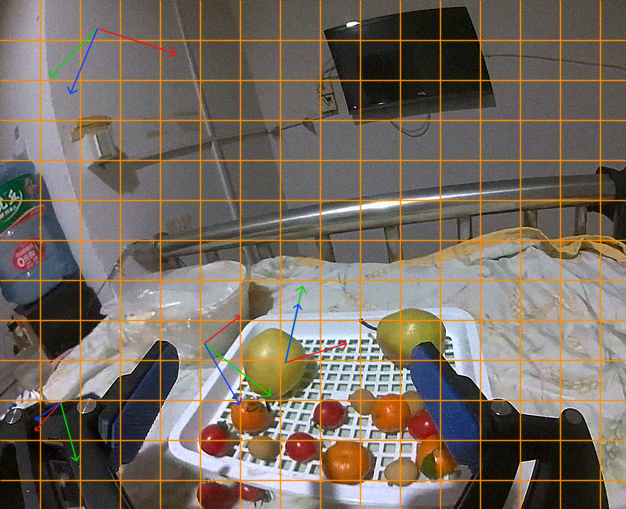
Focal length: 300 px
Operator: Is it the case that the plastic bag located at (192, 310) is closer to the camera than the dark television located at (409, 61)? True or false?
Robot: true
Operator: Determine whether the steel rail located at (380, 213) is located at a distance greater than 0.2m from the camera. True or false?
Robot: true
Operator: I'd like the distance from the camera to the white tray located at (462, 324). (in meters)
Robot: ~0.330m
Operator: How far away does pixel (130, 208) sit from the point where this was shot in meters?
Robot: ~0.741m
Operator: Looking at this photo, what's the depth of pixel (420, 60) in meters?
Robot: ~1.122m
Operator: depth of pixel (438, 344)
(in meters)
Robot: ~0.293m
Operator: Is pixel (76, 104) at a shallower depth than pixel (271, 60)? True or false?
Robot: true
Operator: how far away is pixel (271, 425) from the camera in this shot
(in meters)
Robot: ~0.281m
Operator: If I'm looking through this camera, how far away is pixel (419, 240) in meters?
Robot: ~1.514m
